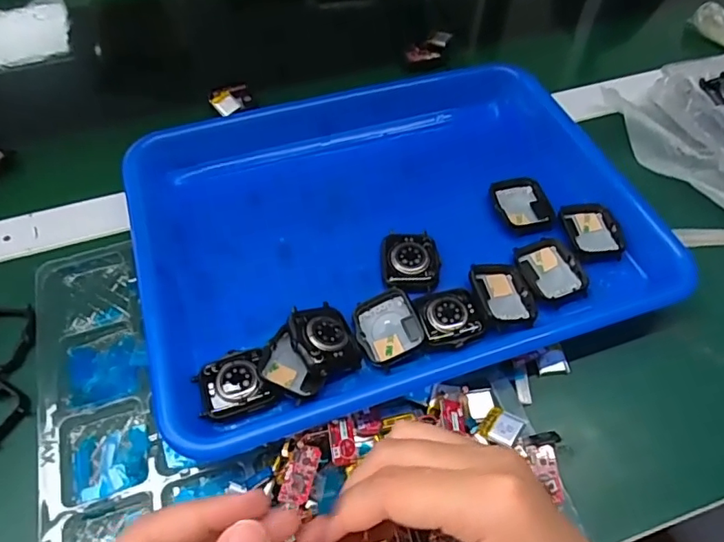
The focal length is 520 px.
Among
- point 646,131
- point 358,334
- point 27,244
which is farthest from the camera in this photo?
point 646,131

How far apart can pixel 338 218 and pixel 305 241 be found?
0.104 feet

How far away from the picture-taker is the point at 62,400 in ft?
0.997

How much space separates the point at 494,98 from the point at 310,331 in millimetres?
264

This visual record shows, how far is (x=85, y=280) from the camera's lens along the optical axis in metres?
0.353

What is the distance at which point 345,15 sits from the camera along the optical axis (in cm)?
85.0

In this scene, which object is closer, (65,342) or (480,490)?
(480,490)

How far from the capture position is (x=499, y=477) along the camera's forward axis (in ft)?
0.590

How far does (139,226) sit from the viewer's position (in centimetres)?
33.3

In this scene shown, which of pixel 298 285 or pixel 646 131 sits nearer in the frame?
pixel 298 285

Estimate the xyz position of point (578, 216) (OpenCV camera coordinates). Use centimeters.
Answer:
(15.3, -3.9, 37.0)

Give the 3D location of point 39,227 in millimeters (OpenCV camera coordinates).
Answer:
(-237, -32, 383)

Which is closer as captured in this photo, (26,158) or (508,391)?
(508,391)

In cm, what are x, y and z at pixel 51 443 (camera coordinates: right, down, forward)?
(-17.0, 9.5, 28.6)

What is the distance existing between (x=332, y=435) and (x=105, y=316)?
0.576 ft

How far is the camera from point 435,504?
18.0 cm

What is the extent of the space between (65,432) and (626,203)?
0.379 meters

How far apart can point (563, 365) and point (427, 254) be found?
10.8 centimetres

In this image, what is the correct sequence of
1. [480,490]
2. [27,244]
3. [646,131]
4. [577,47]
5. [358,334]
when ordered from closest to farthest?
[480,490], [358,334], [27,244], [646,131], [577,47]

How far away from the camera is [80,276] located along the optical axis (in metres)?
0.354

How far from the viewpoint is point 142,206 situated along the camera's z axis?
0.343m

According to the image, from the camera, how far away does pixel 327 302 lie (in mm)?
326

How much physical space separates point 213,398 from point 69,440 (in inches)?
3.41
